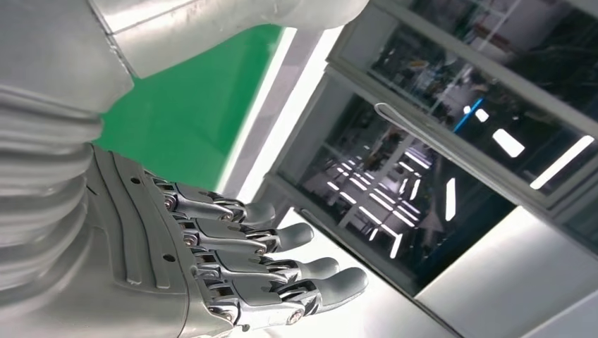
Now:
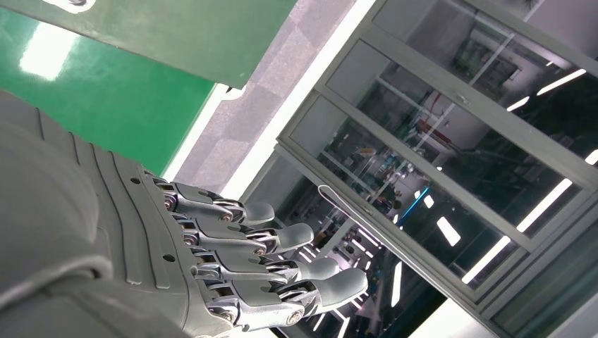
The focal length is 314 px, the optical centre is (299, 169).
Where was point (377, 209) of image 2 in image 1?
[437, 122]
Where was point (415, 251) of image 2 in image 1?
[478, 160]
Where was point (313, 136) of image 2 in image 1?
[363, 51]
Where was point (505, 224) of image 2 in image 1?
[588, 122]
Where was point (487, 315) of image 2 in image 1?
[561, 220]
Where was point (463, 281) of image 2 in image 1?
[532, 187]
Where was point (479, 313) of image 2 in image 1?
[552, 218]
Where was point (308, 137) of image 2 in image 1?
[358, 54]
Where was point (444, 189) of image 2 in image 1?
[514, 91]
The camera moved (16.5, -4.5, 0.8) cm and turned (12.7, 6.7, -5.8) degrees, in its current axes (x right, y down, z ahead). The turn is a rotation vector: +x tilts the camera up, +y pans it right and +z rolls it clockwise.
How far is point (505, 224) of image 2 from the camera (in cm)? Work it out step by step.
Match in image 1: (588, 122)
Lens distortion: small
With the camera's turn undone = (588, 122) rotated by (-12.7, -6.7, 5.8) degrees = (526, 218)
Parallax in x = 526 - 505 = 21 px
Pixels from centre = 526 - 299 = 227 px
Depth = (focal length * move right - pixels from centre * move ahead) / parallax = (314 * 16.5 - 227 * 0.8) / 21 = (5181 - 181.6) / 21 = 4999.4 / 21 = 238.1 cm
